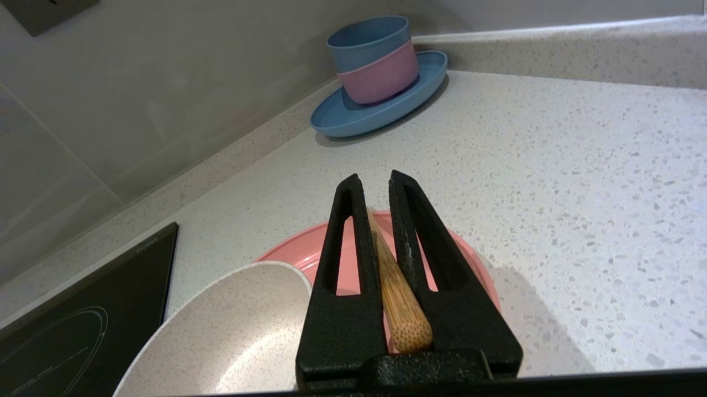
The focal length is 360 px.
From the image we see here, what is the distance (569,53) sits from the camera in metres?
0.302

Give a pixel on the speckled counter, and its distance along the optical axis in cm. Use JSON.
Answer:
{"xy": [580, 193], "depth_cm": 20.9}

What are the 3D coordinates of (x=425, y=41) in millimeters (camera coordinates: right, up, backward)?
(99, 215, -478)

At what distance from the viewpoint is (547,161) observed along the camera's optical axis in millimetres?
243

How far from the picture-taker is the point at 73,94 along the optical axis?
1.475 feet

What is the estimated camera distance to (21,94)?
0.433 meters

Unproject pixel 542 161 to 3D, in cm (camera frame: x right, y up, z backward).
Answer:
(13.2, 2.8, -24.7)

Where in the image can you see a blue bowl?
[367, 41]

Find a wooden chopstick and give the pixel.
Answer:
[395,298]

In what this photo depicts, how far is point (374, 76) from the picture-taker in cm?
42.5

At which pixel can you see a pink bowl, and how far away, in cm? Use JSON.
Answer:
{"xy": [381, 77], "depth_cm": 42.5}

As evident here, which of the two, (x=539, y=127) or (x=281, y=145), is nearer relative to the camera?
(x=539, y=127)

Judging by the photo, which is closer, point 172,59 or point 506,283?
point 506,283

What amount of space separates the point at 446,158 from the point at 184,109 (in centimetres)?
38.1

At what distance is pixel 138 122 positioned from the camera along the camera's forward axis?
1.597 feet

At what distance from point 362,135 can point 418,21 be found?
0.214m

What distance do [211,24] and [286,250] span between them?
0.370 metres

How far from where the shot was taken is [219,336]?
210 millimetres

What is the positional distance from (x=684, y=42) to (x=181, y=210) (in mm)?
557

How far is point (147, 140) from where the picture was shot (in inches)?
19.63

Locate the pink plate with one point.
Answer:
(469, 259)
